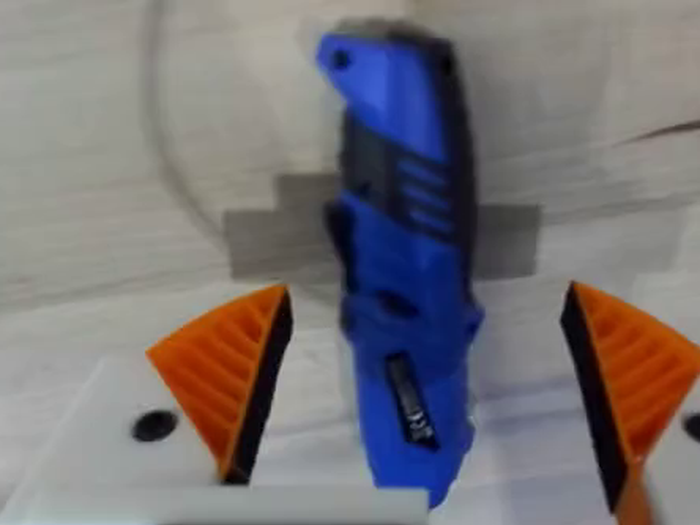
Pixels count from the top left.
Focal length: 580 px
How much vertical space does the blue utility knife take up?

Around 4.4cm

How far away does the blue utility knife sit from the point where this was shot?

Around 19.4cm

